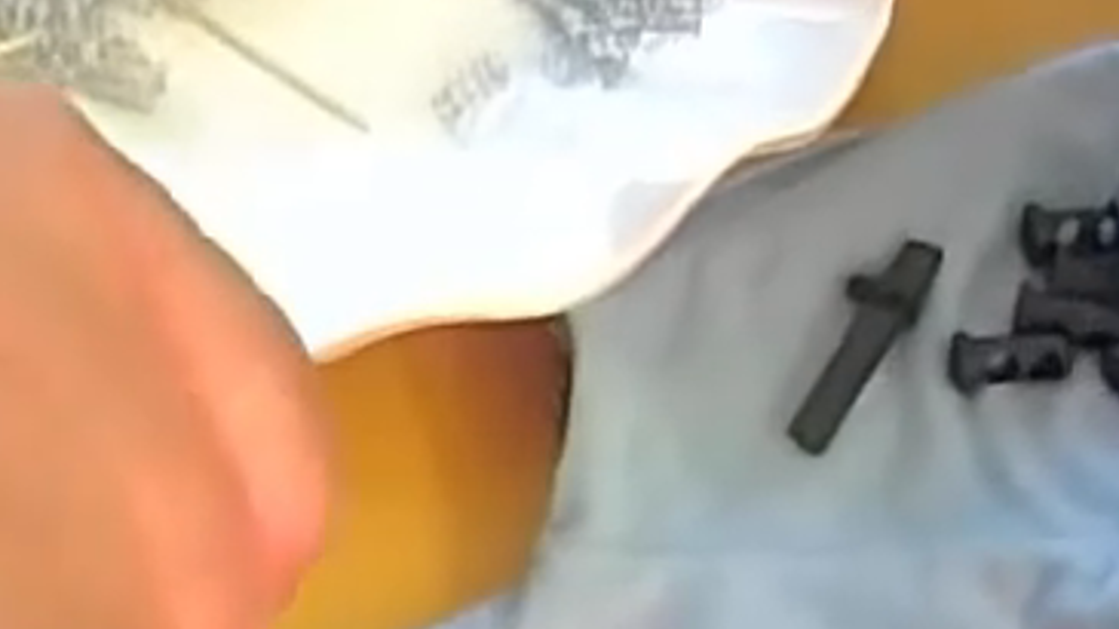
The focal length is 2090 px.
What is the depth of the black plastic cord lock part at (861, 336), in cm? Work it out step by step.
Edges: (915, 239), (806, 455)
Actual size ≈ 3.4 cm
Size in the image = √((915 - 806)² + (455 - 239)²) = 242 px
Distance = focal length · actual size / size in the image = 2090 · 3.4 / 242 = 29.4 cm
